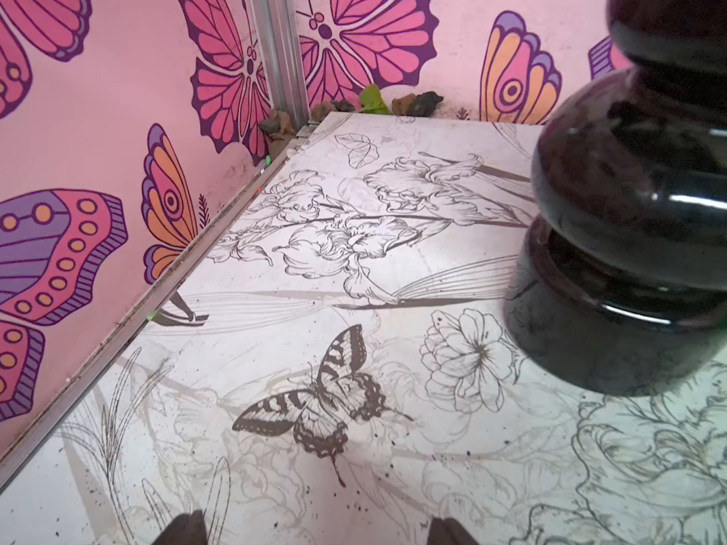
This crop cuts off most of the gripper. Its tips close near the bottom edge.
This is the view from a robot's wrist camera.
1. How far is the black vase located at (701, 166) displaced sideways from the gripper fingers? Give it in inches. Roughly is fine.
right 4 inches
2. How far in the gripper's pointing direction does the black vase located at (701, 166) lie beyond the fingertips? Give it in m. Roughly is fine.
0.05 meters
